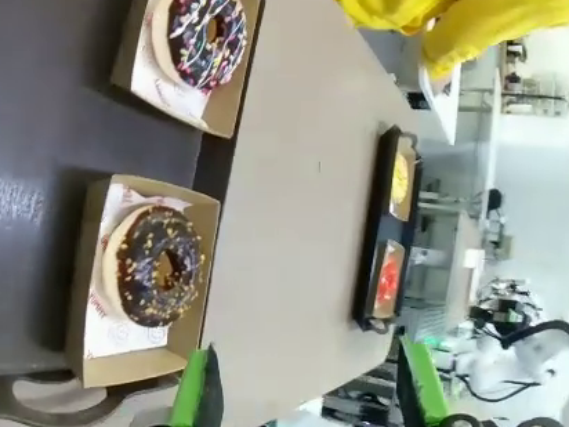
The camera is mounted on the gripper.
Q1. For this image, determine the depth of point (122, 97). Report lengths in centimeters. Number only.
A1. 35.4

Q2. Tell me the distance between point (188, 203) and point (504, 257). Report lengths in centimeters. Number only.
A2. 441.4

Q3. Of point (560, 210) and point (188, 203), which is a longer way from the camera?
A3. point (560, 210)

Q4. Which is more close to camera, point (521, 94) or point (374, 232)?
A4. point (374, 232)

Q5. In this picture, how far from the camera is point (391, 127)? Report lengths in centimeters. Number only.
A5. 88.2

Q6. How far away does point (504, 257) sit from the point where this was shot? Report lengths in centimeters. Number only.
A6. 427.6

